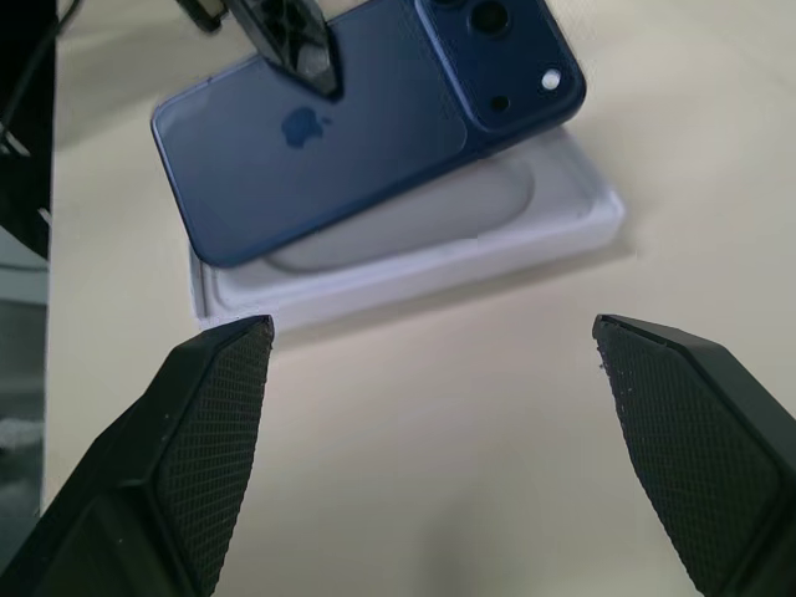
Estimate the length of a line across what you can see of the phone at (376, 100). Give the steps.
Real span ≈ 15.9 cm
Edges: (174, 191), (553, 22)
Span in pixels = √((553 - 174)² + (191 - 22)²) = 415 px
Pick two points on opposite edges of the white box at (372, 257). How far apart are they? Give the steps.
Real span ≈ 18.7 cm
Edges: (197, 317), (604, 179)
Span in pixels = √((604 - 197)² + (317 - 179)²) = 430 px
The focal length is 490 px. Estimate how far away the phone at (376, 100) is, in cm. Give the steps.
Distance = focal length · real span / span in pixels = 490 · 15.9 / 415 = 18.8 cm
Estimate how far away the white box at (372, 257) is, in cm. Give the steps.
Distance = focal length · real span / span in pixels = 490 · 18.7 / 430 = 21.3 cm
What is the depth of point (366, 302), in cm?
20.2
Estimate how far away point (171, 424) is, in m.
0.06
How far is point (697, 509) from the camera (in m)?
0.07
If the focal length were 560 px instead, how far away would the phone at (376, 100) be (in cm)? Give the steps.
Distance = focal length · real span / span in pixels = 560 · 15.9 / 415 = 21.5 cm
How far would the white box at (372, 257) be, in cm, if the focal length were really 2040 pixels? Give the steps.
Distance = focal length · real span / span in pixels = 2040 · 18.7 / 430 = 88.7 cm
